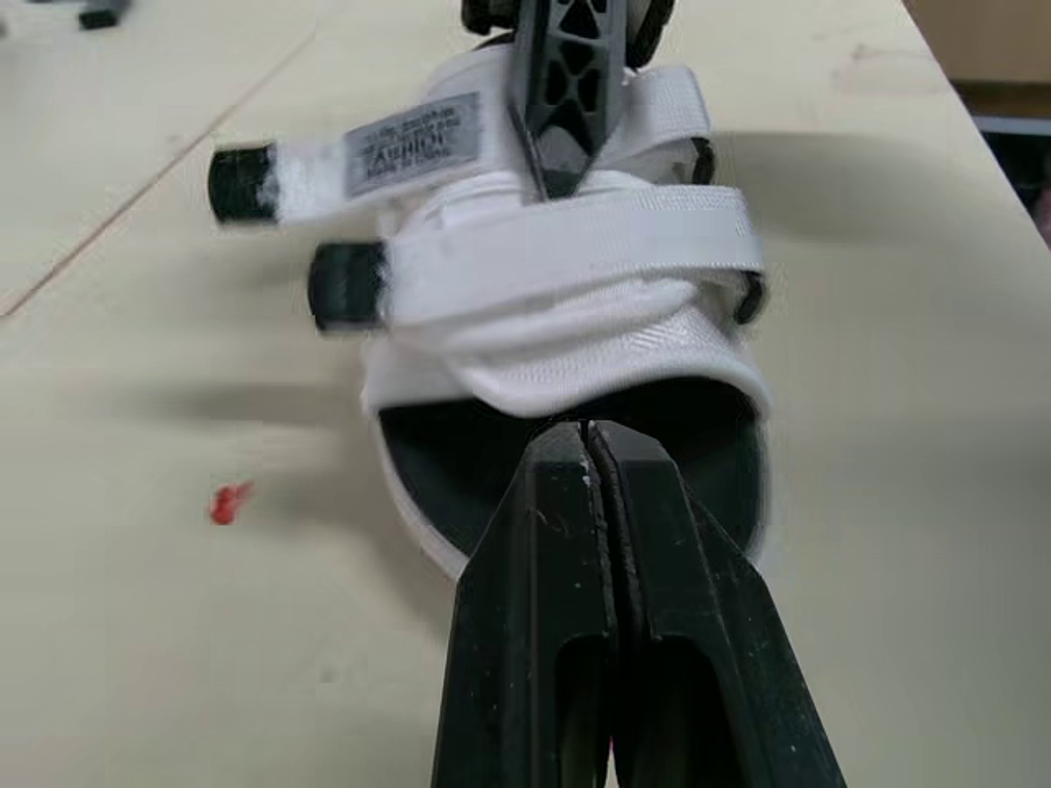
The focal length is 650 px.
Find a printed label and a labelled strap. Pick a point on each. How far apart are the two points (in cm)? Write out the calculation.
Printed label: at (432, 138), depth ≈ 14.0 cm
Labelled strap: at (549, 250), depth ≈ 11.8 cm
Offset in the image plane ≈ 3.8 cm
Depth offset = 14.0 - 11.8 = 2.2 cm
Total distance = √(offset in the image plane² + depth offset²) = √(3.8² + 2.2²) = 4.4 cm
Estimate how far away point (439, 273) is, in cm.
12.2
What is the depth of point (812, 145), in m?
0.262
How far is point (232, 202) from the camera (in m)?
0.150
